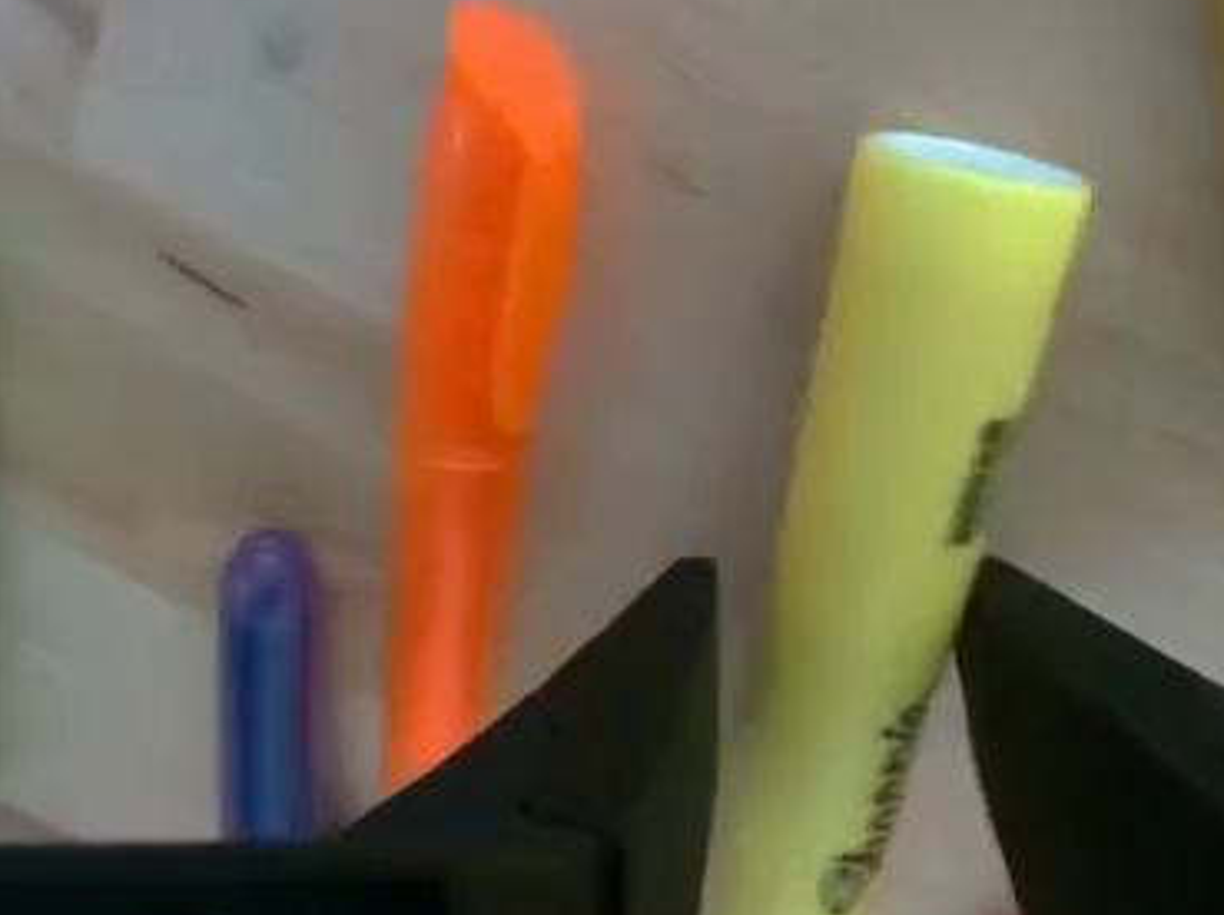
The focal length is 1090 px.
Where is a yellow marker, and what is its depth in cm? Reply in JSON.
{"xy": [966, 217], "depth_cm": 7.6}
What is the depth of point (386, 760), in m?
0.12
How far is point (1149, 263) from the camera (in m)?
0.09
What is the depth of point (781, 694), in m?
0.09
